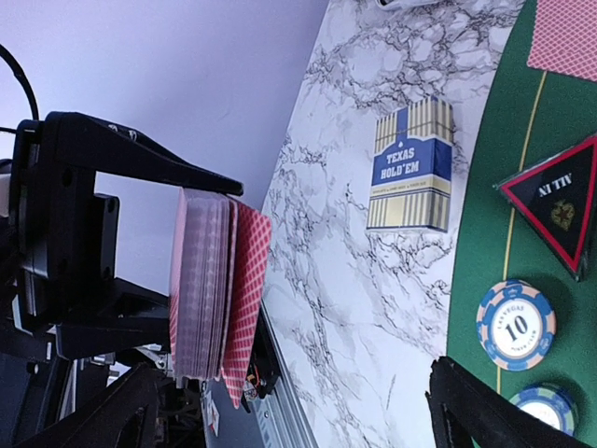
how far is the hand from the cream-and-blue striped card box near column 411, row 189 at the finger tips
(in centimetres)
14.9 cm
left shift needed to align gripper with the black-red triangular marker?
no
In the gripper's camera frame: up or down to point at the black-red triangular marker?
up
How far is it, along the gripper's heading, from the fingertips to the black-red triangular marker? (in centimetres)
4.5 cm
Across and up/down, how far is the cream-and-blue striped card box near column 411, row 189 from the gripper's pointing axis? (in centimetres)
7.8 cm right, 2.0 cm up
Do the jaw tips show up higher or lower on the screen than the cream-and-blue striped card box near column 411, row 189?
lower
